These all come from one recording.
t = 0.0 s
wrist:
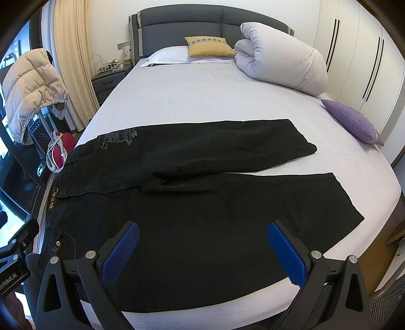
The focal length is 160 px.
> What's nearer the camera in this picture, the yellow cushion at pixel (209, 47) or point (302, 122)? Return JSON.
{"estimate": "point (302, 122)"}
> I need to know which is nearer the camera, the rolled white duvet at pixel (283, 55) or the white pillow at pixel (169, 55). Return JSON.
{"estimate": "rolled white duvet"}
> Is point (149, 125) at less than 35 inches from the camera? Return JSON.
{"estimate": true}
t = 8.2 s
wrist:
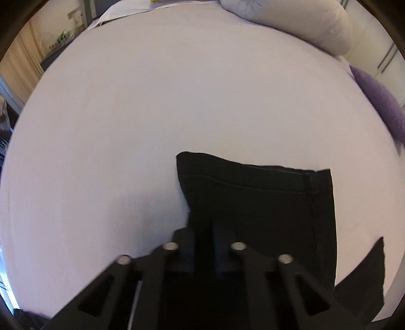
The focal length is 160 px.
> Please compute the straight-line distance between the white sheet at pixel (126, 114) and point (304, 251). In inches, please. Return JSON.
{"estimate_in": 10.7}
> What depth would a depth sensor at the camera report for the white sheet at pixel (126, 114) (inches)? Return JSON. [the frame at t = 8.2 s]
{"estimate_in": 7.0}
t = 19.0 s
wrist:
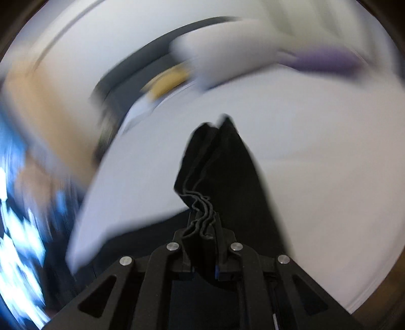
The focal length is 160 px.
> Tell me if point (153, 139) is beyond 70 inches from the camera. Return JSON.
{"estimate": false}
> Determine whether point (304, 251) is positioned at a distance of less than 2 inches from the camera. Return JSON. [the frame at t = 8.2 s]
{"estimate": false}
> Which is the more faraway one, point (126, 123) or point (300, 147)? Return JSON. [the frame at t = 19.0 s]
{"estimate": "point (126, 123)"}
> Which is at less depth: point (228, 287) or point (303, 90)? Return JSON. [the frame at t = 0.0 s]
{"estimate": "point (228, 287)"}
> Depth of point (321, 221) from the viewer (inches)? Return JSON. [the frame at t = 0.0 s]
{"estimate_in": 10.7}
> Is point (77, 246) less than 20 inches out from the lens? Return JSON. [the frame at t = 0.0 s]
{"estimate": true}
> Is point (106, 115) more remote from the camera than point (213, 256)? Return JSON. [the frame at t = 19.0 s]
{"estimate": true}
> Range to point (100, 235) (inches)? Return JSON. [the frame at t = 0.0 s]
{"estimate_in": 9.6}
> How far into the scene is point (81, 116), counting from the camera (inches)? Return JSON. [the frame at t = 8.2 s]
{"estimate_in": 7.0}
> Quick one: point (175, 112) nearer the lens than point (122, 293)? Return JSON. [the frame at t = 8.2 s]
{"estimate": false}
